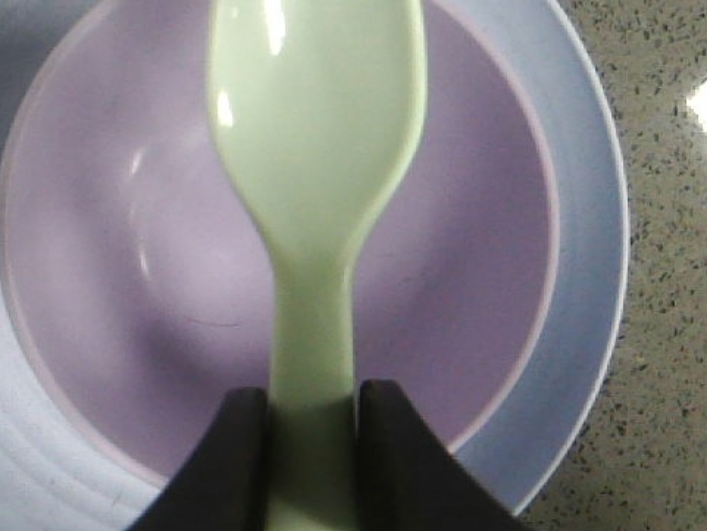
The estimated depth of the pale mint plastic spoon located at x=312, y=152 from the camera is 0.124 meters.
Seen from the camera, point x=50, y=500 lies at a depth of 0.198 meters.
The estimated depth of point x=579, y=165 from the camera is 0.231 meters.
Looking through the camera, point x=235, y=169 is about 0.124 meters away.
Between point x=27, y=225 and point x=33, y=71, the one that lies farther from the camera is point x=33, y=71.
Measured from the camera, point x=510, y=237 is 0.193 meters away.
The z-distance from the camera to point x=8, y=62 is 0.185 meters.
